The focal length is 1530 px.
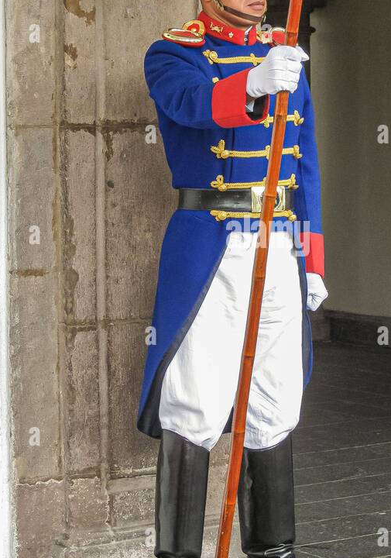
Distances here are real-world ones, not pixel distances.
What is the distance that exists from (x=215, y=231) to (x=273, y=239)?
141mm

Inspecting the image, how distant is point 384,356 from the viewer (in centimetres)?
1032

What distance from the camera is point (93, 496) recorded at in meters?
3.96

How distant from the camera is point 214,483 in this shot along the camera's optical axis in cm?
411

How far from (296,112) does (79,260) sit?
2.31 ft

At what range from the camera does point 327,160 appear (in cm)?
1121

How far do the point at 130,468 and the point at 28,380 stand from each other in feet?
1.18

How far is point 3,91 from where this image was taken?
3.84m

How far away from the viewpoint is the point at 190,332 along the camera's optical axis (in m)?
3.58

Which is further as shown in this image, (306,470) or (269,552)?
(306,470)

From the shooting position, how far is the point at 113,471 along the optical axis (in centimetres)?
399

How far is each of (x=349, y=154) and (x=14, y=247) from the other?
24.0ft

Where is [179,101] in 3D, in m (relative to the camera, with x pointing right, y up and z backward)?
(-0.04, 0.40, -3.45)

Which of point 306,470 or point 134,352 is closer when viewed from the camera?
point 134,352

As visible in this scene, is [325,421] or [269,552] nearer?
[269,552]

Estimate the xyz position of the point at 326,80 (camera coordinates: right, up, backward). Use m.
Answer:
(0.95, 1.44, -11.13)

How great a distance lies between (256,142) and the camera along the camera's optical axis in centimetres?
356

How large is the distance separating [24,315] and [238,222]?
2.14 ft

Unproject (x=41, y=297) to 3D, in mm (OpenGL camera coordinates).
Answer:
(-391, -48, -3914)

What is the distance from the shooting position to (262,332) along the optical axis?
362 cm

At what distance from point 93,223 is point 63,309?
233 mm
